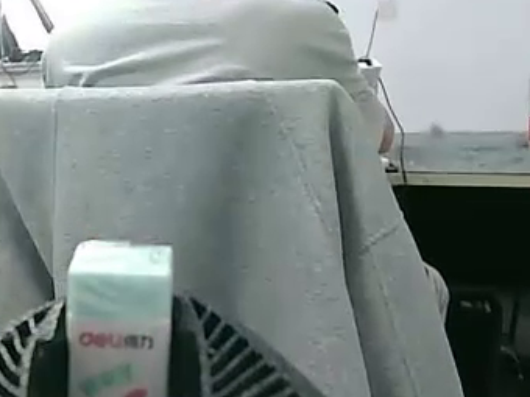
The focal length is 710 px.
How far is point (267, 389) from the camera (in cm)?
10.3
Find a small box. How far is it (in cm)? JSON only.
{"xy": [122, 366], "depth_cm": 12.7}
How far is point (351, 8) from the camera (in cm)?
171.6
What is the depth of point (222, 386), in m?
0.106
